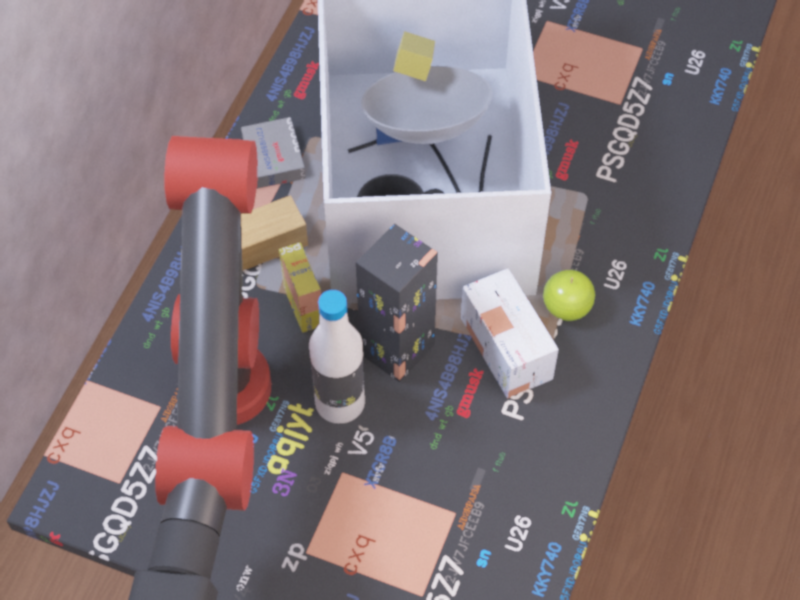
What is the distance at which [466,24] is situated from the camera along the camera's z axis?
2.00m

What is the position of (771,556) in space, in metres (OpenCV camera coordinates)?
(0.593, 0.409, 2.361)

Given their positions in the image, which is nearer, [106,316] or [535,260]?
[535,260]

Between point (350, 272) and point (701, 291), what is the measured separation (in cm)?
100.0

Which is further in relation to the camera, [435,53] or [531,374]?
[435,53]

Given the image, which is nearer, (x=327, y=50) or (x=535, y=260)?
(x=535, y=260)

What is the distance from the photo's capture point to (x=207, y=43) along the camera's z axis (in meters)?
2.63

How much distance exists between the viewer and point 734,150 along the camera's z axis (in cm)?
278.9

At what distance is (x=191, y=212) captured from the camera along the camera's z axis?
1571 mm

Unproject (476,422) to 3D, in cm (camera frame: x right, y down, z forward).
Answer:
(9.3, 14.8, 179.3)

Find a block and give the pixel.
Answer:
(414, 56)

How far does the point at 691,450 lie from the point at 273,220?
93.1 centimetres

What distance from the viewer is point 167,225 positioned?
2700 millimetres

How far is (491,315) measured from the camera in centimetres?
178.4

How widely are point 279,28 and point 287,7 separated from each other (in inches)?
2.27

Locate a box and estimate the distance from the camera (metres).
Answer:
[397,301], 1.662 metres

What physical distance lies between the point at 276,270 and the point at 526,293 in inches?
12.70

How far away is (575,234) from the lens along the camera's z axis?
1.94 m

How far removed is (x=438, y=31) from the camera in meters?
2.01
